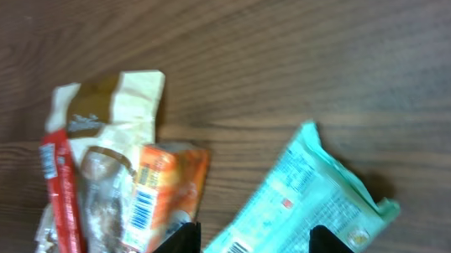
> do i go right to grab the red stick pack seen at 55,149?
no
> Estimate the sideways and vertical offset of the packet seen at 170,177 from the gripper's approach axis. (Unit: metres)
left by 0.058 metres, down by 0.027 metres
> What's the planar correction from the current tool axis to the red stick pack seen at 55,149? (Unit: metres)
left by 0.186 metres, down by 0.041 metres
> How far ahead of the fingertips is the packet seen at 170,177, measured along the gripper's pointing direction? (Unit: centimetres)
8.2 centimetres
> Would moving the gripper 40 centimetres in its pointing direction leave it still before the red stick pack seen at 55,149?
no
